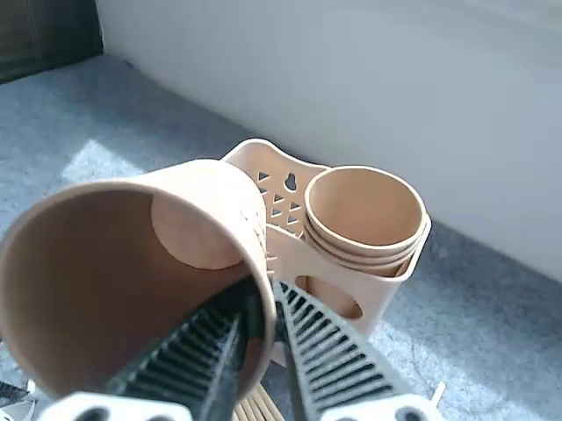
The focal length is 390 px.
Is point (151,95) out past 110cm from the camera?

No

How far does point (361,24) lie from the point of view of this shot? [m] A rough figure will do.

0.43m

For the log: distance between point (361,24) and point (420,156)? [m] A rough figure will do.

0.16m

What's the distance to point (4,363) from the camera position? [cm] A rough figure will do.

32cm

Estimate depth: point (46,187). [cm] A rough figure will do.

46cm

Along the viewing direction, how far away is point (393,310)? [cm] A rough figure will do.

40cm

